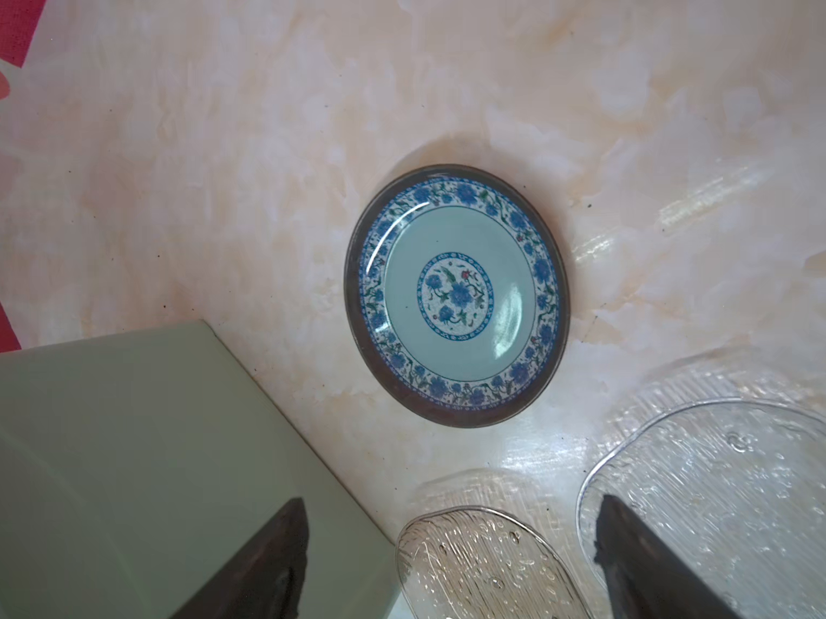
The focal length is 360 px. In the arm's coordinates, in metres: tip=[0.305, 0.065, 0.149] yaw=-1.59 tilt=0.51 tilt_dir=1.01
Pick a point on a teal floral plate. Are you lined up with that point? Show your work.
Teal floral plate: pixel (454, 271)
Spot straight below the gripper: (546, 364)
Gap right in the image ≈ -0.063 m
Gap up in the image ≈ 0.046 m
Image right, in the arm's axes = (cos(yaw), sin(yaw)) = (cos(-1.59), sin(-1.59)) = (-0.019, -1.000)
Image up, in the arm's axes = (-sin(yaw), cos(yaw)) = (1.000, -0.019)
Move = gap right × image right + gap up × image up = -0.063 × (-0.019, -1.000) + 0.046 × (1.000, -0.019) = (0.047, 0.062) m
New position = tip + move = (0.305, 0.065) + (0.047, 0.062) = (0.352, 0.127) m
Length of the move = √(0.047² + 0.062²) = 0.078 m
Lined up (within 0.02 m)? 0.078 ≥ 0.02, so no
